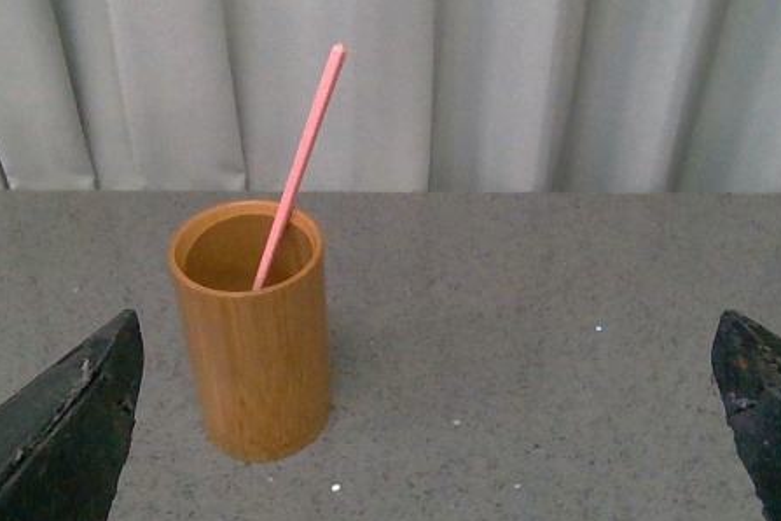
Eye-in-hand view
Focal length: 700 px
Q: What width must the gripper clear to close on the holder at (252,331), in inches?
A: 3.0 in
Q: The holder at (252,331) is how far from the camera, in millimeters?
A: 346 mm
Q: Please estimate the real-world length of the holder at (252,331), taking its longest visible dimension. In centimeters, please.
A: 14.8 cm
